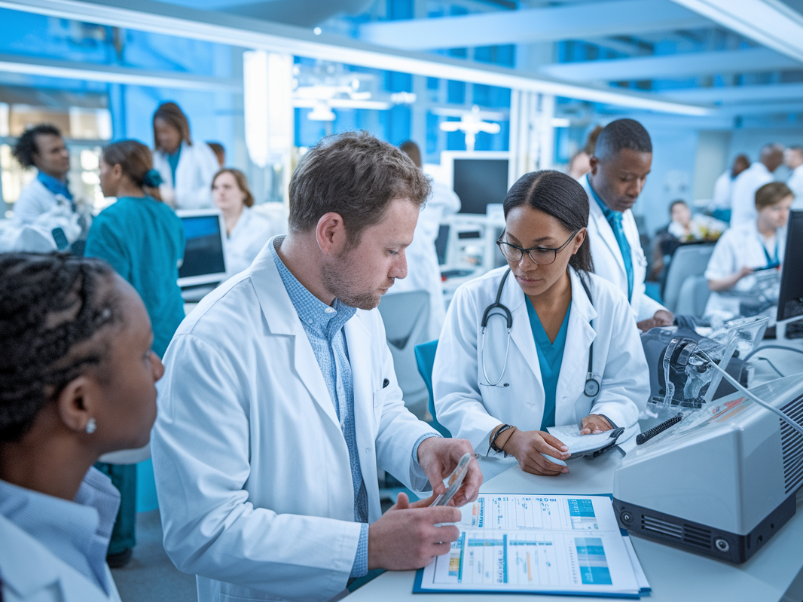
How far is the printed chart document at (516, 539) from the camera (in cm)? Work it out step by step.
Edges: (415, 580), (649, 586)
Actual size ~ 39.4 cm
Apparent size = sqrt((649 - 415)**2 + (586 - 580)**2) = 234 px
Focal length ~ 640 px
Depth = focal length * actual size / apparent size = 640 * 39.4 / 234 = 107.8 cm
